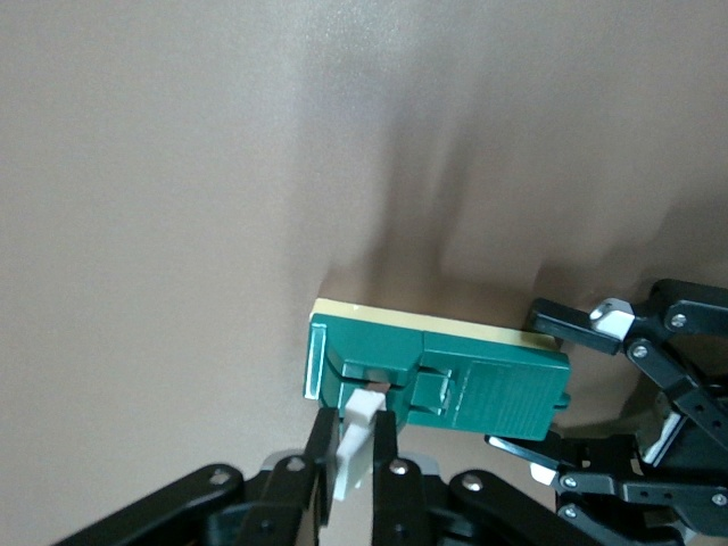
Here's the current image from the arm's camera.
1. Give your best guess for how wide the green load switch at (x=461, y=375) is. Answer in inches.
1.9 in or so.
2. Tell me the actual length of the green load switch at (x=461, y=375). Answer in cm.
I'd say 11.7 cm.
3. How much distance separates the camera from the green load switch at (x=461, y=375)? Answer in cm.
The depth is 19.3 cm.
